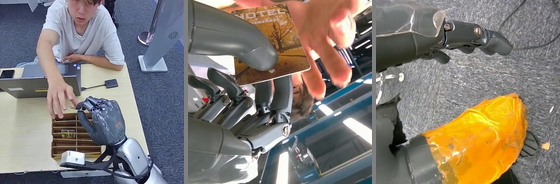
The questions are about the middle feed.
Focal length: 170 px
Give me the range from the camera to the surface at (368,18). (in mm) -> 2665 mm
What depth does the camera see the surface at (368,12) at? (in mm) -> 2588 mm
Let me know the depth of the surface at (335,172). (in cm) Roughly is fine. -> 215 cm
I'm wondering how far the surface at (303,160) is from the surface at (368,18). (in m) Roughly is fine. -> 2.39 m
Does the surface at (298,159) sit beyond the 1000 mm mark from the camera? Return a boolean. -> true
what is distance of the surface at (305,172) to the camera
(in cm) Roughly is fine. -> 206 cm
